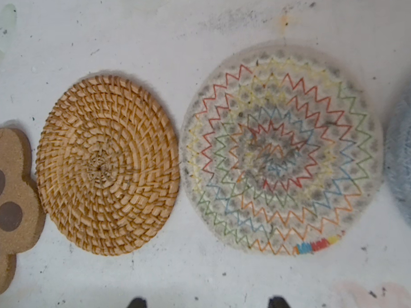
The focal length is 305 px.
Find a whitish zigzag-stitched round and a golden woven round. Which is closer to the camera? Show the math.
Whitish zigzag-stitched round: pixel (282, 154), depth: about 15.9 cm
Golden woven round: pixel (107, 165), depth: about 19.3 cm
Comparison: 15.9 < 19.3
Closer to the camera: whitish zigzag-stitched round
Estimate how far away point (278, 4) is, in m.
0.17
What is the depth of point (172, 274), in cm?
18.5
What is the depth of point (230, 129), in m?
0.17
